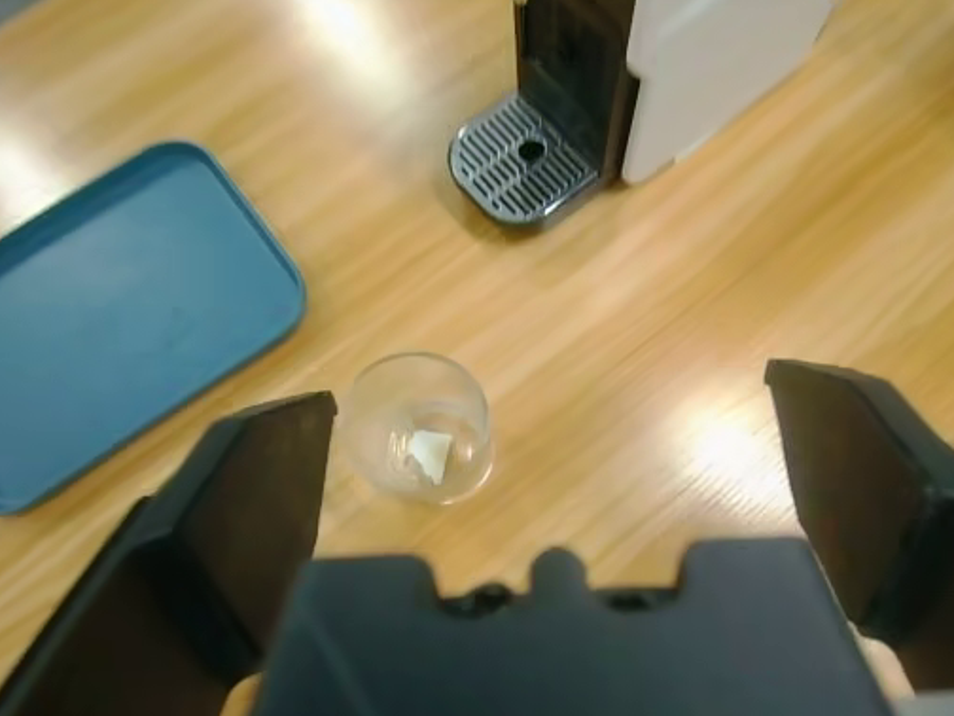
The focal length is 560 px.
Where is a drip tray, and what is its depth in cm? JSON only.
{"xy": [512, 161], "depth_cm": 36.5}
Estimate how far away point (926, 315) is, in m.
0.376
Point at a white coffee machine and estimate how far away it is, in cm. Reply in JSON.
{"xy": [646, 42], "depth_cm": 26.8}
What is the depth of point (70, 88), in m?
0.395
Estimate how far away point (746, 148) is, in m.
0.400
